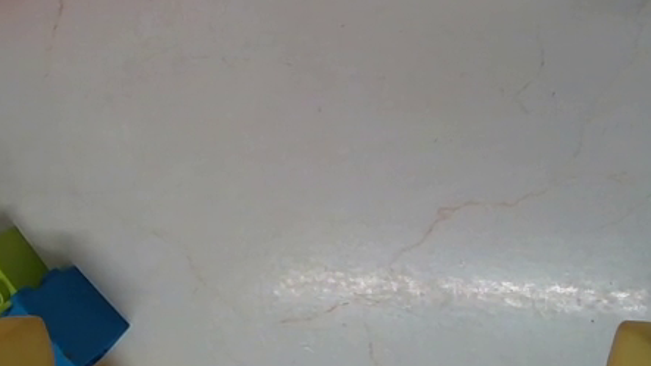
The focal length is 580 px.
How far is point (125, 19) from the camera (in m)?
0.212
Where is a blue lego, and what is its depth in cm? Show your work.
Pixel: (84, 325)
Opposite edges: (29, 288), (93, 364)
Span in the image = sqrt((93 - 29)**2 + (364 - 288)**2) = 99 px
Real span ~ 4.2 cm
Distance from the camera = focal length * real span / span in the image = 580 * 4.2 / 99 = 24.6 cm
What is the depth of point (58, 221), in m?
0.259
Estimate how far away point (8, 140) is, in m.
0.257
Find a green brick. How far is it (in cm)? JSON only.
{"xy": [3, 266], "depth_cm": 25.5}
